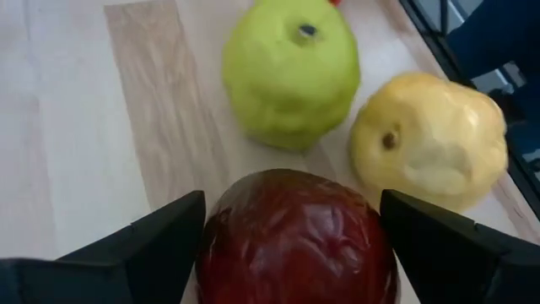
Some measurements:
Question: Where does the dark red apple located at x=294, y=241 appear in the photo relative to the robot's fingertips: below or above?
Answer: below

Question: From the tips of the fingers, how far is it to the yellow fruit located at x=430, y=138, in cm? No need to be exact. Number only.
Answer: 7

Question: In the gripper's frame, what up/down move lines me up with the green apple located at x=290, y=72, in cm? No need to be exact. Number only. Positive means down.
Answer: -5

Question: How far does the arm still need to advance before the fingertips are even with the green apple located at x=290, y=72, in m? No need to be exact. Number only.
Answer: 0.03

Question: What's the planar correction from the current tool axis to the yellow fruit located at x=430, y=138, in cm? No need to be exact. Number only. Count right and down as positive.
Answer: [6, -2]

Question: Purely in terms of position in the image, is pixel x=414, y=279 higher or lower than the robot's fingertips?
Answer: lower

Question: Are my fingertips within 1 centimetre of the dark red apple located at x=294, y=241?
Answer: no

